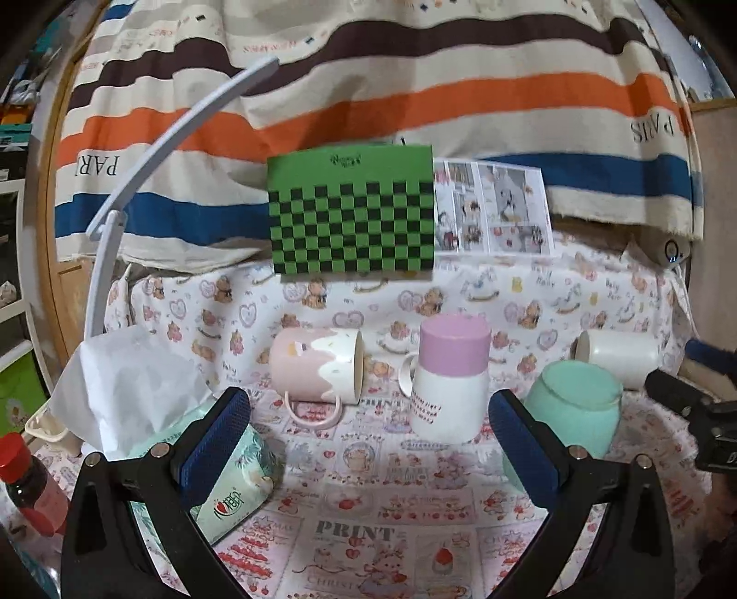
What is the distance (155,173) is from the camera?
28.2 centimetres

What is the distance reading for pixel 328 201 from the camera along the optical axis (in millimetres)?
268

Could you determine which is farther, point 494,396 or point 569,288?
point 569,288

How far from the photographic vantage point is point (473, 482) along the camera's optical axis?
182 mm

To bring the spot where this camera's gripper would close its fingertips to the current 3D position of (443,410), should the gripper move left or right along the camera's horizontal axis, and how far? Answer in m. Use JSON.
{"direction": "right", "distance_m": 0.066}

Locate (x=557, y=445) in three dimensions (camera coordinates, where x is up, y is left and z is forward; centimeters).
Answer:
(-4.1, -5.7, 6.3)

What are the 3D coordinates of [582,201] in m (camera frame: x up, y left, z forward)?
(0.169, -0.344, 0.331)

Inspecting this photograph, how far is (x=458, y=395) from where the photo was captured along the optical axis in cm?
21.9

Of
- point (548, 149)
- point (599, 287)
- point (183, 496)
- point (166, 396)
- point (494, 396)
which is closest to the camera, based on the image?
point (183, 496)

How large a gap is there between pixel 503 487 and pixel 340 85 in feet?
1.50

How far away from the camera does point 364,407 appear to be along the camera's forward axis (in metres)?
0.29

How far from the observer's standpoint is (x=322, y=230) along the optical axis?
0.28m

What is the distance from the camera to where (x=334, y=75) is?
26.5 centimetres

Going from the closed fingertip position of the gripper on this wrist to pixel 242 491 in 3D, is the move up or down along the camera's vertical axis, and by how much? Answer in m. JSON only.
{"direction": "down", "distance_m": 0.091}

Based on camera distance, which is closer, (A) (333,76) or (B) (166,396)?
(B) (166,396)

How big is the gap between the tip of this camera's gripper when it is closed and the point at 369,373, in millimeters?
223

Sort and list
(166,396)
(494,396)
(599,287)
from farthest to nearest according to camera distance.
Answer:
1. (599,287)
2. (166,396)
3. (494,396)

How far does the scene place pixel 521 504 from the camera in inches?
5.91

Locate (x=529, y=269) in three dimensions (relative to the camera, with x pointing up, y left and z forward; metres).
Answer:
(0.045, -0.193, 0.296)

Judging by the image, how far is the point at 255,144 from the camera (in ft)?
1.03

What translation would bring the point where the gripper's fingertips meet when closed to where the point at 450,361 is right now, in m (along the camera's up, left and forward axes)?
(-0.008, -0.067, 0.085)

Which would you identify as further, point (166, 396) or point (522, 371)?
point (522, 371)

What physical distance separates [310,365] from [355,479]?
0.12 meters

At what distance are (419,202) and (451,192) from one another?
0.16m

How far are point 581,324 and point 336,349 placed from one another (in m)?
0.33

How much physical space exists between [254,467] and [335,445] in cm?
8.9

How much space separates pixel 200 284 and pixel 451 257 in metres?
0.33
